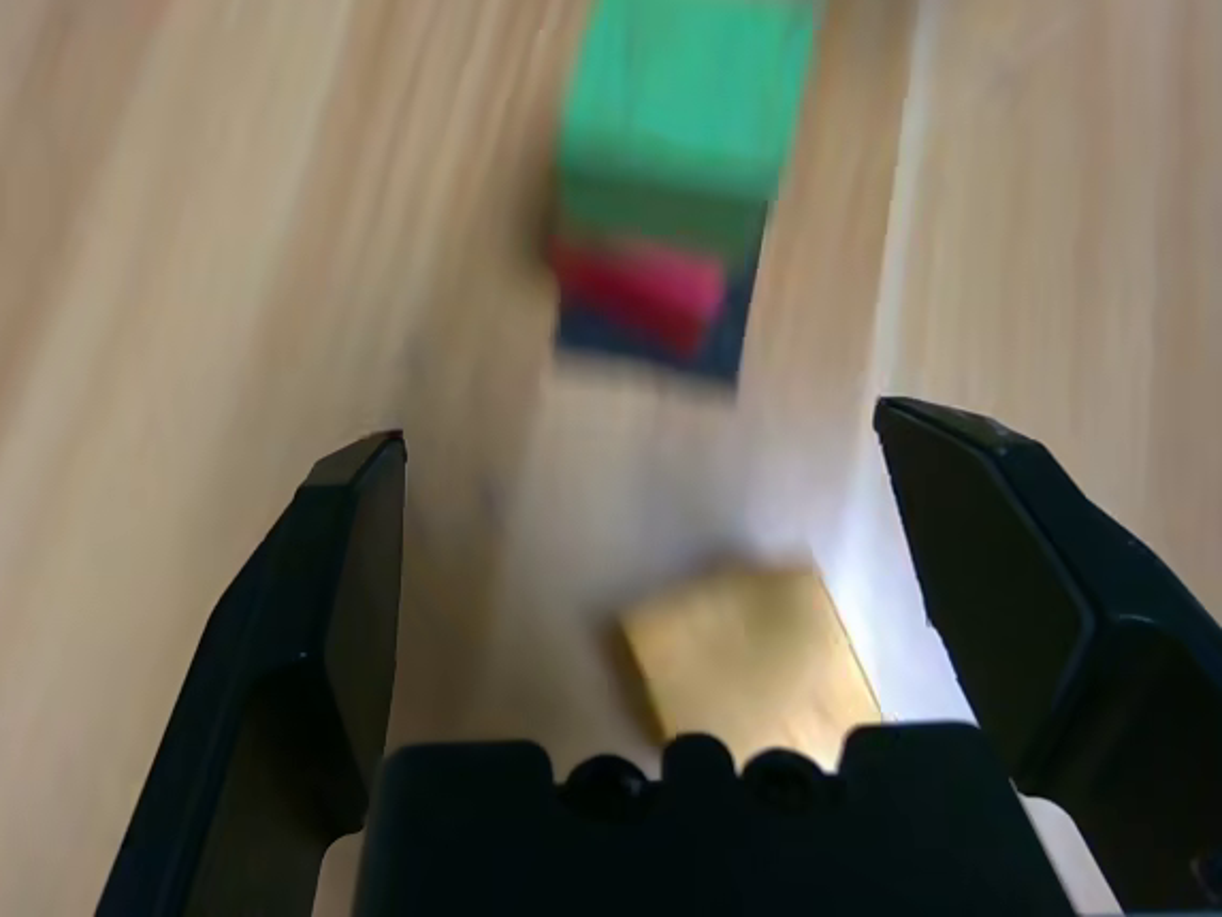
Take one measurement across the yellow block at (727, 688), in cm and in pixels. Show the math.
True size ≈ 4.2 cm
Opposite edges: (655, 720), (845, 637)
Apparent size = √((845 − 655)² + (720 − 637)²) = 207 px
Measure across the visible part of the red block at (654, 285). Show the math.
True size ≈ 4.2 cm
Opposite edges: (557, 237), (715, 316)
Apparent size = √((715 − 557)² + (316 − 237)²) = 177 px
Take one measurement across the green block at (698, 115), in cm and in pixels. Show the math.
True size ≈ 4.4 cm
Opposite edges: (570, 89), (791, 134)
Apparent size = √((791 − 570)² + (134 − 89)²) = 226 px
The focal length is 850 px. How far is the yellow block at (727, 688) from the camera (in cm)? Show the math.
Distance = focal length × true size ÷ apparent size = 850 × 4.2 ÷ 207 = 17.2 cm
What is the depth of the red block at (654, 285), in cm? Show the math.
Distance = focal length × true size ÷ apparent size = 850 × 4.2 ÷ 177 = 20.2 cm
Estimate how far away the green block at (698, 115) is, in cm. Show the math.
Distance = focal length × true size ÷ apparent size = 850 × 4.4 ÷ 226 = 16.5 cm
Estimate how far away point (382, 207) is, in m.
0.23
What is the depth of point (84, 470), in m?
0.23
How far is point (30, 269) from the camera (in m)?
0.23
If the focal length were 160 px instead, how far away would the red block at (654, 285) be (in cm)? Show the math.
Distance = focal length × true size ÷ apparent size = 160 × 4.2 ÷ 177 = 3.8 cm
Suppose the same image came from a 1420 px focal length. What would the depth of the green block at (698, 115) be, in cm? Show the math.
Distance = focal length × true size ÷ apparent size = 1420 × 4.4 ÷ 226 = 27.6 cm
